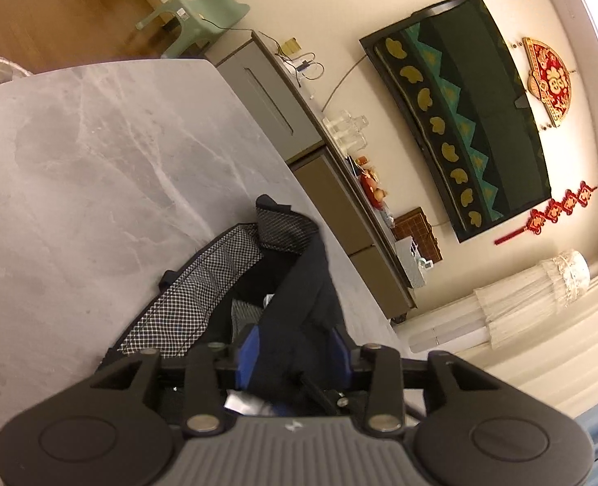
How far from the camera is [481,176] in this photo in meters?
1.627

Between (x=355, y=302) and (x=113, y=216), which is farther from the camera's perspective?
(x=355, y=302)

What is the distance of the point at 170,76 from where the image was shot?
0.353 m

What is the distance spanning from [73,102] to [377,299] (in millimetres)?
1836

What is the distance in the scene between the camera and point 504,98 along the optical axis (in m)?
1.342

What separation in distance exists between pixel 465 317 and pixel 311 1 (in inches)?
91.49

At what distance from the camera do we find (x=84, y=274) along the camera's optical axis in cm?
16.0

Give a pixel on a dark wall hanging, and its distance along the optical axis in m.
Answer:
(468,120), 1.466 m

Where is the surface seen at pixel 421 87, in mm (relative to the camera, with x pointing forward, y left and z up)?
(1432, -673, 868)

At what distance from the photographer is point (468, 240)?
78.46 inches

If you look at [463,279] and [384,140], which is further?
[463,279]

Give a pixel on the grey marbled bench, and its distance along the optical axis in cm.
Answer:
(87, 168), 19.1 cm

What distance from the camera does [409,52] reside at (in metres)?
1.339

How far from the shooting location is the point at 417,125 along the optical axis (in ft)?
5.112

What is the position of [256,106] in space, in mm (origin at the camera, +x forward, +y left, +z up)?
(1381, 208, 671)

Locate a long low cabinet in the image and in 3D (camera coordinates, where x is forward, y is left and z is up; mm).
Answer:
(326, 181), at (1489, -134, 307)

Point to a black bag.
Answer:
[301,295]

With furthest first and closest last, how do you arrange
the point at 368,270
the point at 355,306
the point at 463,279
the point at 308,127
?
the point at 463,279, the point at 368,270, the point at 308,127, the point at 355,306

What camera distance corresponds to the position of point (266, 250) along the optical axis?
1.074ft

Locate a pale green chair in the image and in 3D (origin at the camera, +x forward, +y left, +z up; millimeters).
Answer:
[198, 16], at (1208, 517, 1196)

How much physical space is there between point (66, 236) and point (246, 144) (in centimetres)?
36.1

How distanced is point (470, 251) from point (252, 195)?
2.097 meters
